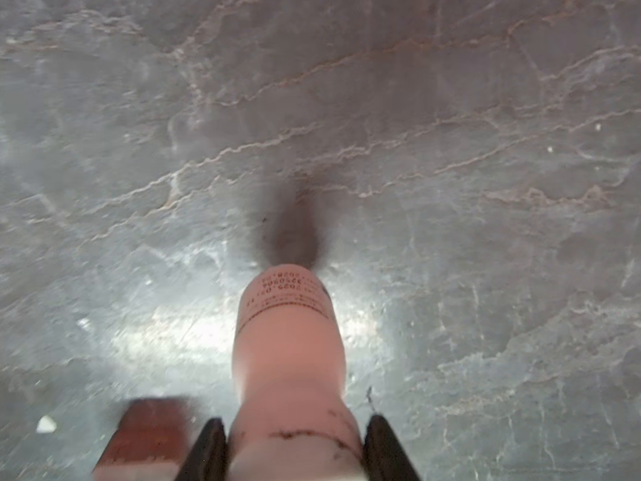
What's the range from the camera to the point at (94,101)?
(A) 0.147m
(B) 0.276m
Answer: (A)
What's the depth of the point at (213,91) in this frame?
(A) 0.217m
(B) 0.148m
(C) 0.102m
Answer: (B)
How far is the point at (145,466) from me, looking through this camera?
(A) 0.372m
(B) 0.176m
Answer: (B)
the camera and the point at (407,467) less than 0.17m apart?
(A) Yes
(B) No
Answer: (A)
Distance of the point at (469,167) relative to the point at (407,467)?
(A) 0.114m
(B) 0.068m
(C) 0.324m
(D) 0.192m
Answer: (A)
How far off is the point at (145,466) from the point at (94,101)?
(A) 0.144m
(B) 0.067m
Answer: (A)
